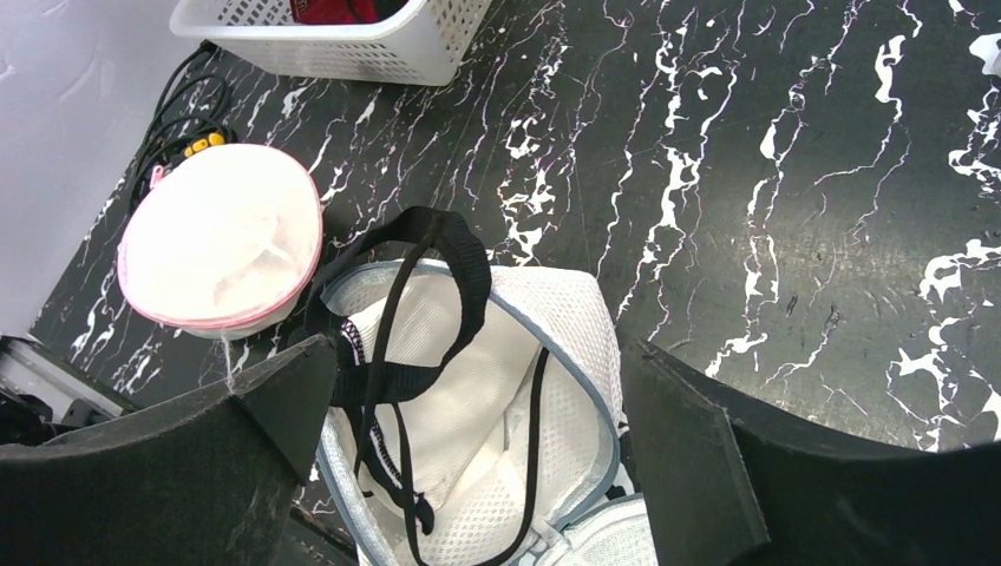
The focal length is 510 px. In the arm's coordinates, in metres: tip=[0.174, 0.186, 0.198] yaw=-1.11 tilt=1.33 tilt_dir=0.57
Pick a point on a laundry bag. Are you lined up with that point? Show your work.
Laundry bag: pixel (505, 454)
Where the gripper would land if lowered straight down: (593, 422)
Error right in the image ≈ -0.049 m
Error up in the image ≈ -0.013 m
Image right, in the arm's axes = (cos(yaw), sin(yaw)) = (cos(-1.11), sin(-1.11)) = (0.445, -0.896)
Image up, in the arm's axes = (-sin(yaw), cos(yaw)) = (0.896, 0.445)
Move = error right × image right + error up × image up = -0.049 × (0.445, -0.896) + (-0.013) × (0.896, 0.445) = (-0.033, 0.038) m
Goal = tip + move = (0.174, 0.186) + (-0.033, 0.038) = (0.141, 0.224) m
Distance to move = √((-0.033)² + 0.038²) = 0.050 m
Lined up (within 0.02 m)? 0.050 ≥ 0.02, so no
